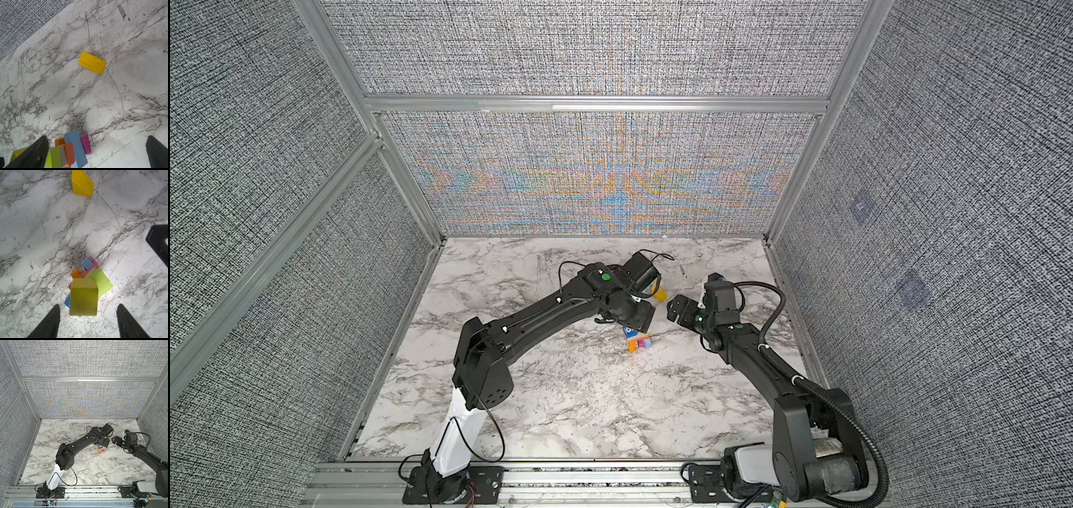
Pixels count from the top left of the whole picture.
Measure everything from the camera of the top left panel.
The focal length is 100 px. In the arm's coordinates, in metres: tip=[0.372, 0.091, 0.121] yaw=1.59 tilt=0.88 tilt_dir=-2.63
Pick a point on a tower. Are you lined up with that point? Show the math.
Tower: at (69, 152)
Going straight down, the gripper lands at: (126, 129)
Error right in the image: about -0.084 m
Error up in the image: about -0.032 m
Image right, in the arm's axes = (cos(yaw), sin(yaw)) = (cos(1.59), sin(1.59)) = (-0.019, 1.000)
Image up, in the arm's axes = (-sin(yaw), cos(yaw)) = (-1.000, -0.019)
Move = error right * image right + error up * image up = -0.084 * (-0.019, 1.000) + (-0.032) * (-1.000, -0.019) = (0.034, -0.083) m
New position = tip + move = (0.372, 0.091) + (0.034, -0.083) = (0.406, 0.008) m
Length of the move = sqrt(0.034^2 + (-0.083)^2) = 0.090 m
Lined up (within 0.02 m)? 0.090 >= 0.02, so no
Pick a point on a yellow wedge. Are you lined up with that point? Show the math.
Yellow wedge: at (92, 62)
Going straight down, the gripper lands at: (126, 129)
Error right in the image: about -0.058 m
Error up in the image: about 0.127 m
Image right, in the arm's axes = (cos(yaw), sin(yaw)) = (cos(1.59), sin(1.59)) = (-0.019, 1.000)
Image up, in the arm's axes = (-sin(yaw), cos(yaw)) = (-1.000, -0.019)
Move = error right * image right + error up * image up = -0.058 * (-0.019, 1.000) + 0.127 * (-1.000, -0.019) = (-0.126, -0.060) m
New position = tip + move = (0.372, 0.091) + (-0.126, -0.060) = (0.246, 0.031) m
Length of the move = sqrt((-0.126)^2 + (-0.060)^2) = 0.140 m
Lined up (within 0.02 m)? 0.140 >= 0.02, so no
